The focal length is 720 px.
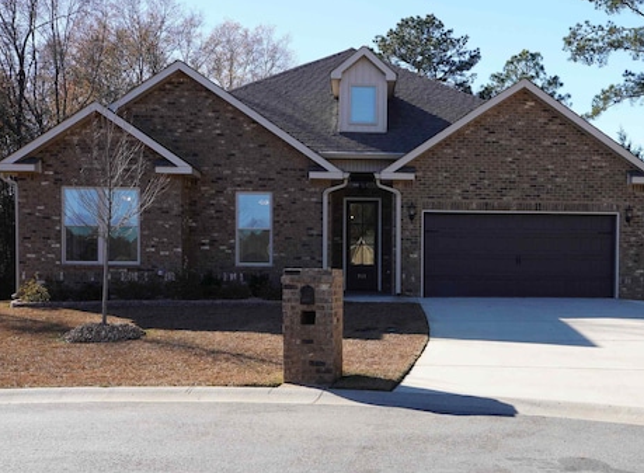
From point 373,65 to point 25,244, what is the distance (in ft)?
32.1

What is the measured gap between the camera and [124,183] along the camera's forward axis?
1592cm

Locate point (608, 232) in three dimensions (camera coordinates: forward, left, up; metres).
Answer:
(17.57, -7.04, 0.10)

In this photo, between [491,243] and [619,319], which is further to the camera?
[491,243]

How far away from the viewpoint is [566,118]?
17413mm

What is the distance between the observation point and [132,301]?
15982mm

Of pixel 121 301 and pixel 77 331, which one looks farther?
pixel 121 301

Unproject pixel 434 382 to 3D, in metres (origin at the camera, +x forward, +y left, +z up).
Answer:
(8.49, -1.33, -1.73)

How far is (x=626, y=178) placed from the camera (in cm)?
1736

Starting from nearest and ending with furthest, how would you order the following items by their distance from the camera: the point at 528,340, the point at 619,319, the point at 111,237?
the point at 528,340
the point at 619,319
the point at 111,237

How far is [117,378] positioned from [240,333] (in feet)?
12.9

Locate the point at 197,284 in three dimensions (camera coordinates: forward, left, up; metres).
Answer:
(16.29, 2.82, -1.08)

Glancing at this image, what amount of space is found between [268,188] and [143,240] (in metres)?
3.18

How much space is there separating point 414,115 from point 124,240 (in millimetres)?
8712

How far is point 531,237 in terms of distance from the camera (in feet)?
57.5

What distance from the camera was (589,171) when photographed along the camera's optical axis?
17.4 m

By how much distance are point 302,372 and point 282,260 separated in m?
9.11

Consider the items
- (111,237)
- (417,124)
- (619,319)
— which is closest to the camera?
(619,319)

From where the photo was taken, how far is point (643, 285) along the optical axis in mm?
17501

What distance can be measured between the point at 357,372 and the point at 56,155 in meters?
10.7

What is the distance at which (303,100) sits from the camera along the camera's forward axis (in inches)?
826

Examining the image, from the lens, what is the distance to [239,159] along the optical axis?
1738 cm
